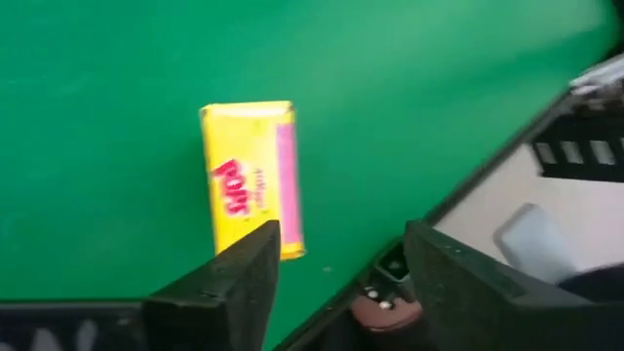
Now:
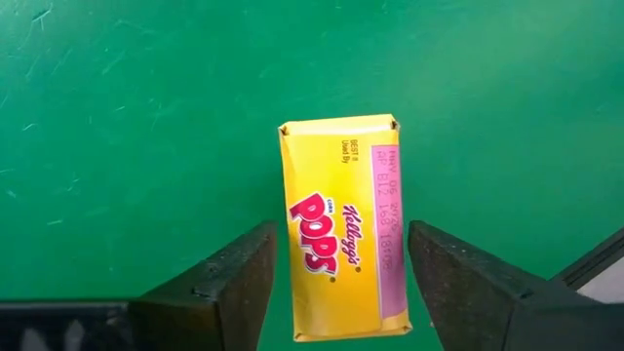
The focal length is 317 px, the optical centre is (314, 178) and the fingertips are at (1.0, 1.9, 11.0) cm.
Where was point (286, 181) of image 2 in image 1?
[206, 150]
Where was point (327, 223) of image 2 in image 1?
[241, 180]
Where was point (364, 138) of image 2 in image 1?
[268, 119]
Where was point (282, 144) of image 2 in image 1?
[203, 122]
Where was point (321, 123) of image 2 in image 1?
[235, 106]
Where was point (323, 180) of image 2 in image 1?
[237, 149]
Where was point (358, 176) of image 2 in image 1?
[264, 146]
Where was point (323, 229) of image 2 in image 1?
[238, 185]
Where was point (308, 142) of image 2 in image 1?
[225, 121]
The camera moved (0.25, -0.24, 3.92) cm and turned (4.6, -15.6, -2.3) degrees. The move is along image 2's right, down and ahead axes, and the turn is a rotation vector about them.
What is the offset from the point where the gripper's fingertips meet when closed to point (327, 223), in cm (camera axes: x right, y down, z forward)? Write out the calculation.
In image 1: (241, 180)
Lens distortion: small
Corrected for the turn = (241, 180) rotated by (-4.6, 15.6, 2.3) degrees = (328, 204)
Disparity in y = 204 − 223 = -19 px
Pixels from centre = 204 − 178 = 26 px
Depth = (focal length × move down − pixels from centre × move ahead) ÷ disparity = (317 × (-0.24) − 26 × 3.92) ÷ (-19) = (-76.08 − 101.92) ÷ (-19) = -178 ÷ (-19) = 9.4 cm
Right of the camera = (x − centre x) × depth ÷ focal length = (327 − 314) × 9.4 ÷ 317 = 0.4 cm
Down from the camera = (y − centre y) × depth ÷ focal length = (223 − 178) × 9.4 ÷ 317 = 1.3 cm
Offset = (right, down, depth) − fingertips = (0.4, 1.3, 9.4) − (1.0, 1.9, 11.0) = (-0.6, -0.6, -1.6) cm
Between the fingers? maybe
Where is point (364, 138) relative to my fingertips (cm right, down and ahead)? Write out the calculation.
In image 1: (268, 119)
Lens distortion: small
Corrected for the turn = (268, 119) rotated by (-4.6, 15.6, 2.3) degrees = (357, 145)
Disparity in x = 357 − 364 = -7 px, too small to triangulate
Depth by eye ≈ 10.0 cm
Right of the camera = (x − centre x) × depth ÷ focal length = (364 − 314) × 10.0 ÷ 317 = 1.6 cm
Down from the camera = (y − centre y) × depth ÷ focal length = (138 − 178) × 10.0 ÷ 317 = -1.3 cm
Offset = (right, down, depth) − fingertips = (1.6, -1.3, 10.0) − (1.0, 1.9, 11.0) = (0.6, -3.2, -1.0) cm
Between the fingers? no
